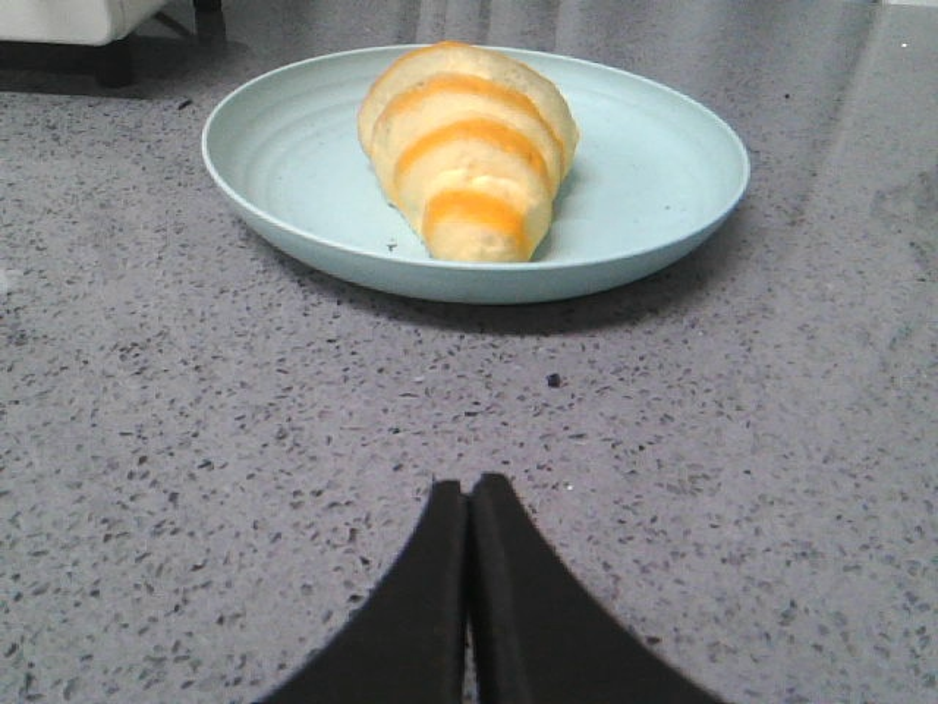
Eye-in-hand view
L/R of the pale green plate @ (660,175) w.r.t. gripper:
right
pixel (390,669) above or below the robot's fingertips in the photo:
below
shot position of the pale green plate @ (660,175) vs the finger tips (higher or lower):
higher
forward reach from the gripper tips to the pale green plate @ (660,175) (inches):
8
